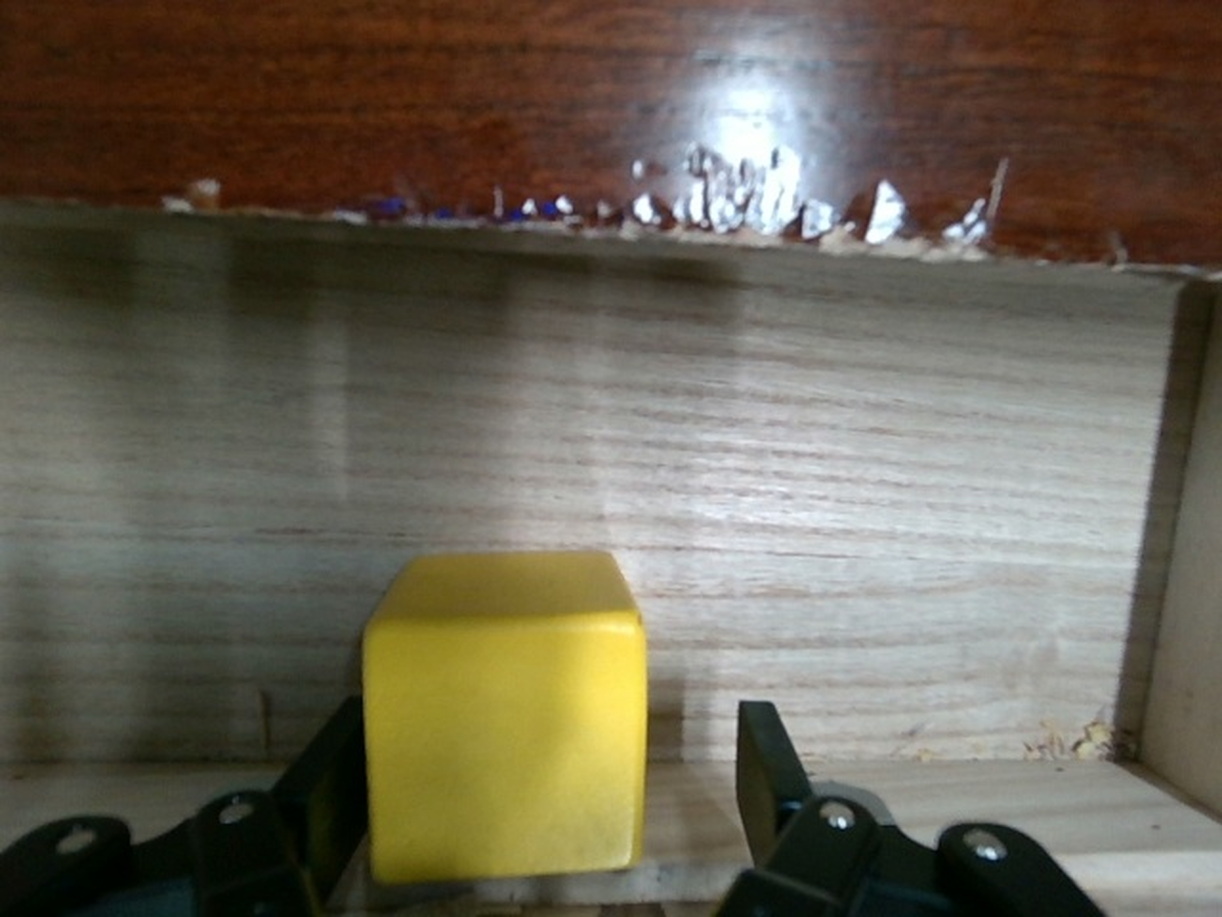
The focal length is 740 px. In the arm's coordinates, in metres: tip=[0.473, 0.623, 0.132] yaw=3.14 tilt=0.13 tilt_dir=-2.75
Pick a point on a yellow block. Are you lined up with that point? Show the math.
Yellow block: at (506, 736)
Where the gripper would land: (567, 730)
Gap right in the image ≈ -0.012 m
Gap up in the image ≈ 0.015 m
Image right, in the arm's axes = (cos(yaw), sin(yaw)) = (cos(3.14), sin(3.14)) = (-1.000, 0.002)
Image up, in the arm's axes = (-sin(yaw), cos(yaw)) = (-0.002, -1.000)
Move = gap right × image right + gap up × image up = -0.012 × (-1.000, 0.002) + 0.015 × (-0.002, -1.000) = (0.012, -0.015) m
Target = tip + move = (0.473, 0.623) + (0.012, -0.015) = (0.485, 0.608) m
Length of the move = √(0.012² + (-0.015)²) = 0.019 m
Lined up (within 0.02 m)? 0.019 < 0.02, so yes
